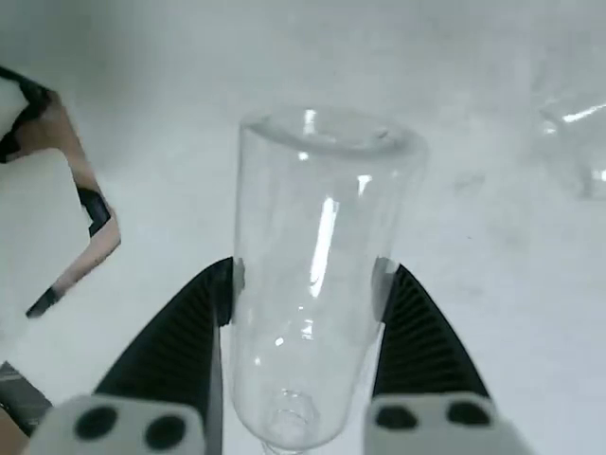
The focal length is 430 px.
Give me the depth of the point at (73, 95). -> Estimated at 179 mm.
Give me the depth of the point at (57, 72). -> Estimated at 176 mm.
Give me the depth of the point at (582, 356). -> Estimated at 222 mm.
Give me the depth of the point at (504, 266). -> Estimated at 200 mm.
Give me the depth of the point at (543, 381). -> Estimated at 230 mm.
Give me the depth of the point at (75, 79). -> Estimated at 176 mm.
